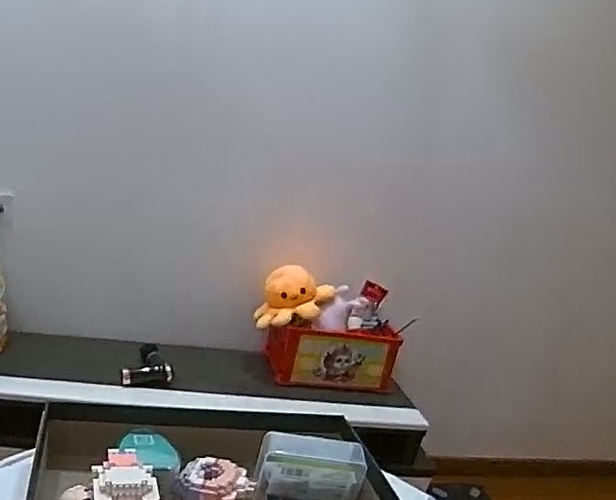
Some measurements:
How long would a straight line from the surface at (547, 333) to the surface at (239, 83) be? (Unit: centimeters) 133.8 centimeters.
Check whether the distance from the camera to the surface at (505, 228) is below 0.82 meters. Nope.
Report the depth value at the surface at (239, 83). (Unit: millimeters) 1462 millimeters.
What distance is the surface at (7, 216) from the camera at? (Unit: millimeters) 1351 millimeters.
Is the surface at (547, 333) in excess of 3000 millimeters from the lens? Nope.
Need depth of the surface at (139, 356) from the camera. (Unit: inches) 55.5 inches.
